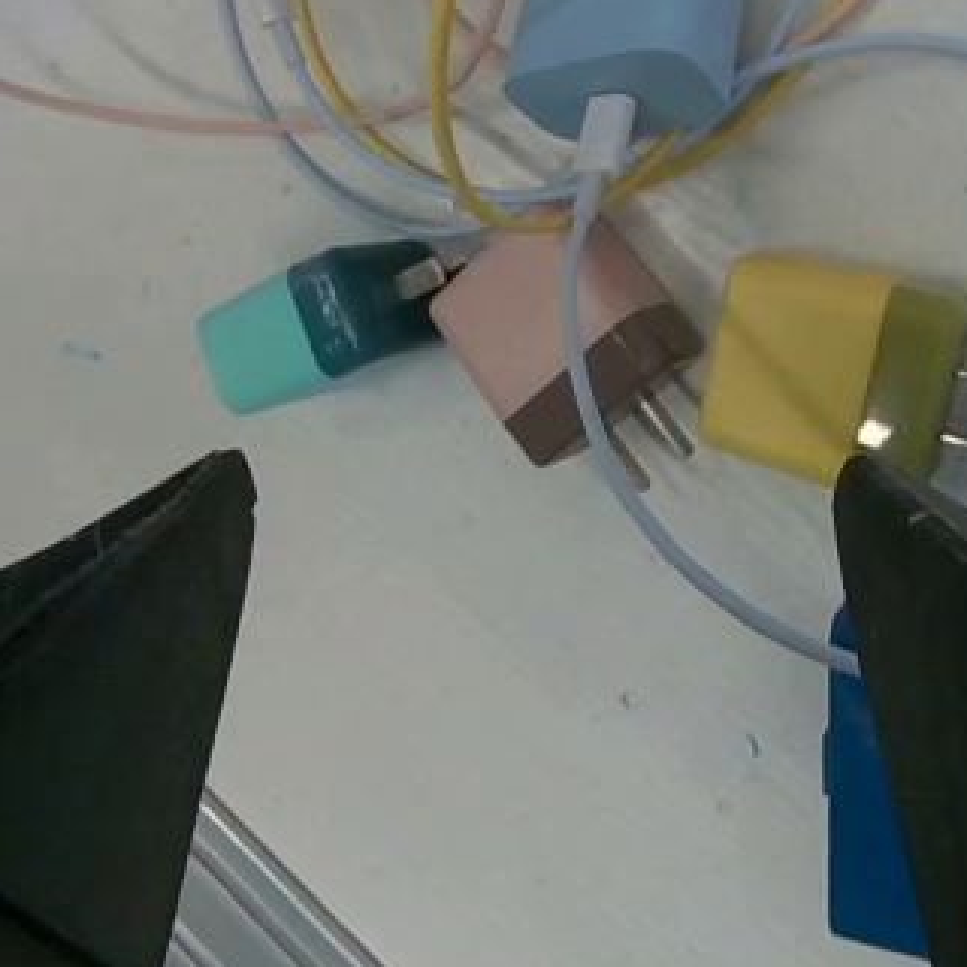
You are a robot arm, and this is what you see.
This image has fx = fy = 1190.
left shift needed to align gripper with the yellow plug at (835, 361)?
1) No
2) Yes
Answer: 1
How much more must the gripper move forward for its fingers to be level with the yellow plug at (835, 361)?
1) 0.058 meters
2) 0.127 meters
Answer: 1
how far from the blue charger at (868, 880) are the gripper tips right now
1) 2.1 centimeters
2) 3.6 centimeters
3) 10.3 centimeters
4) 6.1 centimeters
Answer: 3
